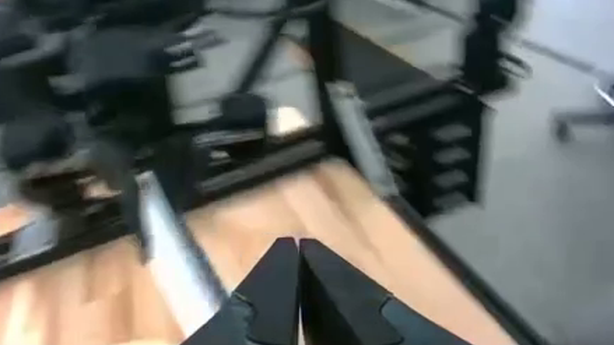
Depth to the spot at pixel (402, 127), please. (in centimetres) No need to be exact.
Roughly 64 centimetres
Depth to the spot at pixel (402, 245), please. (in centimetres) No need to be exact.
Roughly 47 centimetres
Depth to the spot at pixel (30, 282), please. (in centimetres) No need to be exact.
Roughly 51 centimetres
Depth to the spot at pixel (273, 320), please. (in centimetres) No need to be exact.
Roughly 7 centimetres
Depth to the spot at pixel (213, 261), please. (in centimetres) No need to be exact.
Roughly 49 centimetres
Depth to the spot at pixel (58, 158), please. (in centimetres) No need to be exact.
Roughly 29 centimetres
